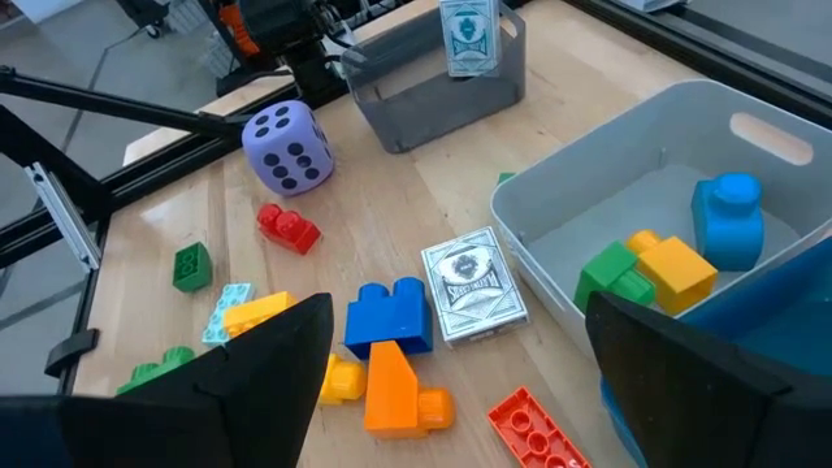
How distant is the blue brick at pixel (x=389, y=313) from the orange brick at pixel (x=389, y=388)?
5.8cm
Can I get the width of the white printed packet at pixel (x=473, y=285)?
6.4cm
Find the distance between the white printed packet at pixel (x=473, y=285) and the camera.
33.6cm
Can you tell me whether the pale grey bin at pixel (x=611, y=207) or the flat red brick at pixel (x=533, y=429) is closer to the camera?
the flat red brick
